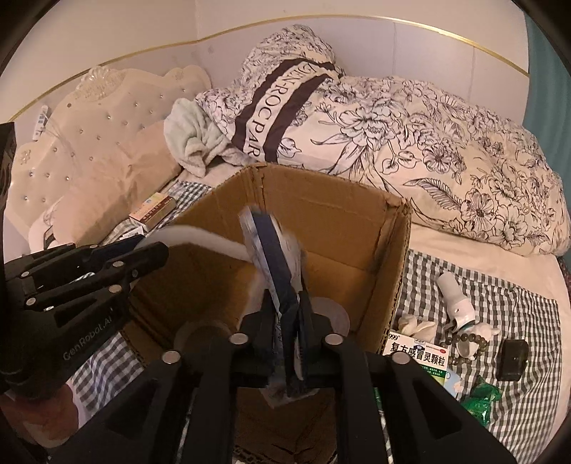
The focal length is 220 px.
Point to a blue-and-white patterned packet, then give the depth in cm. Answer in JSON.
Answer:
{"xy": [274, 264], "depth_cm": 10.6}

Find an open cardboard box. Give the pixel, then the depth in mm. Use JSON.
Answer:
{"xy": [357, 214], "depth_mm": 268}

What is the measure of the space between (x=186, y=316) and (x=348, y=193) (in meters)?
0.260

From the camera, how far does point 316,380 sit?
6.6 centimetres

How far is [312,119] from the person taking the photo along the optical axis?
0.399 m

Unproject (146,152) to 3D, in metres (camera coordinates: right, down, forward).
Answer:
(-0.412, -0.261, 0.526)

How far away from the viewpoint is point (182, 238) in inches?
6.08

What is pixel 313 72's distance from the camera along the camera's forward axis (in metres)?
0.438

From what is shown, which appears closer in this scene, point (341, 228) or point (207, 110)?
point (341, 228)

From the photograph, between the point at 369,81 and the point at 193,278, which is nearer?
the point at 193,278

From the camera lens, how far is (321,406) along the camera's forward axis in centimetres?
20.0

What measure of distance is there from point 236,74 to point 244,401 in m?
1.611

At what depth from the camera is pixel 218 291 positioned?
1.013 ft

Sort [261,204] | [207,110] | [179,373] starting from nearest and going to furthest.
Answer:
[179,373], [261,204], [207,110]

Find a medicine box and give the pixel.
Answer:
(415, 355)

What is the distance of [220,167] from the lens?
0.642 metres

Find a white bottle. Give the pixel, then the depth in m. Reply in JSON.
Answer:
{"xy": [456, 299], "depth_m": 0.251}

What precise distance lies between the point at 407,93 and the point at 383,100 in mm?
116

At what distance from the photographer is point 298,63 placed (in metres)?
0.431

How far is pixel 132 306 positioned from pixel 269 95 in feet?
1.544

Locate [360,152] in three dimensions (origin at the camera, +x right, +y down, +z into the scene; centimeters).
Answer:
(14.4, -16.6, 37.9)
